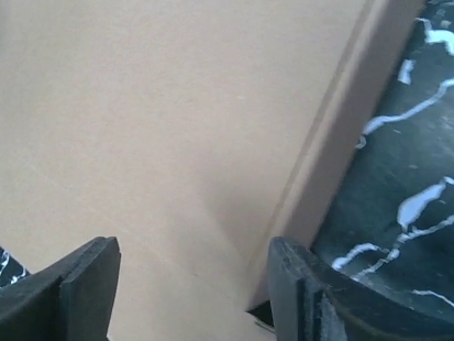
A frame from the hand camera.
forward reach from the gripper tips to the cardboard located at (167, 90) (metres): 0.09
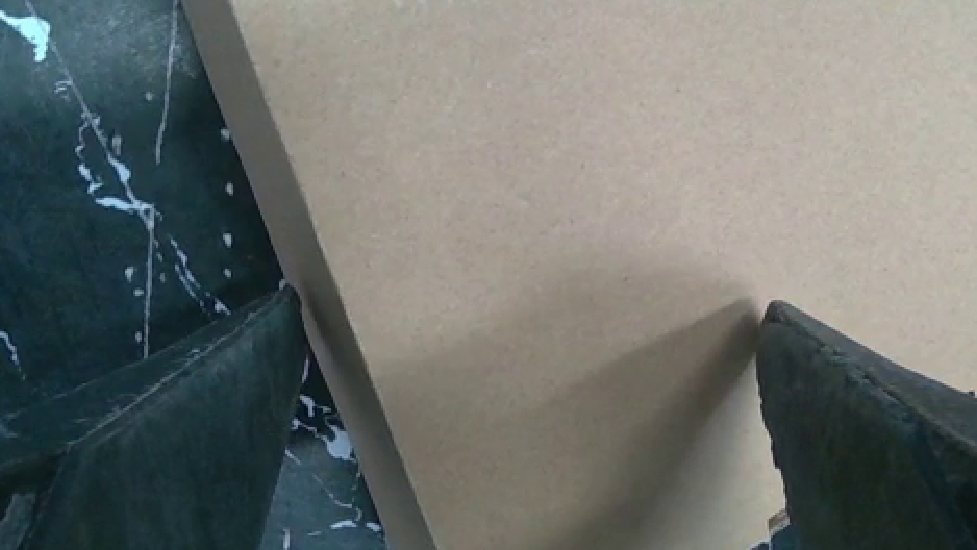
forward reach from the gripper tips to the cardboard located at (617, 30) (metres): 0.03
